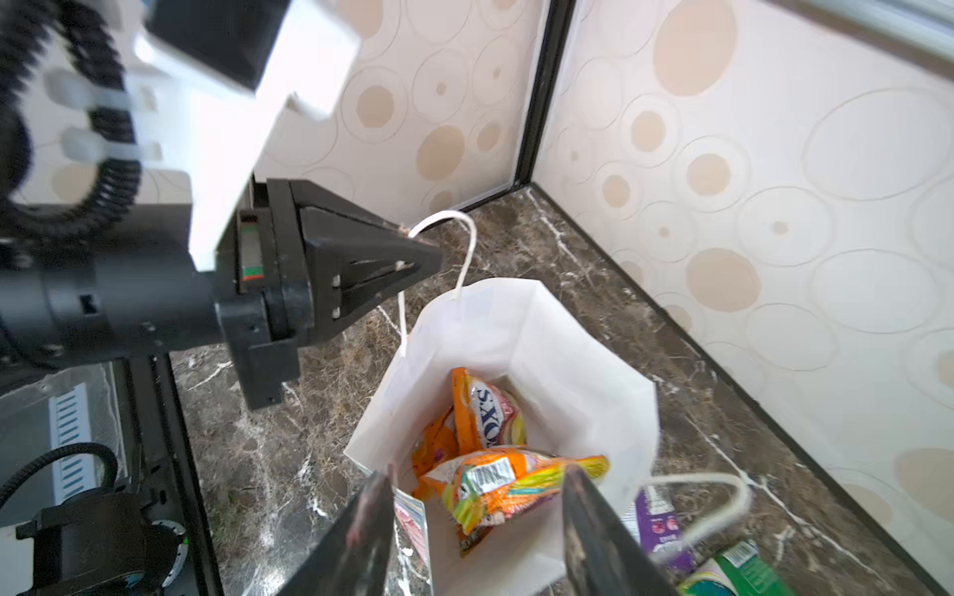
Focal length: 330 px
Prompt: How much distance separates the camera from the bag at (498, 328)? [m]
Response: ~0.339 m

Prompt: How far from the tips of my gripper is the purple snack packet at (651, 522)? [m]
Response: ~0.429 m

Prompt: left or right of the jaws: the bag at (498, 328)
Response: right

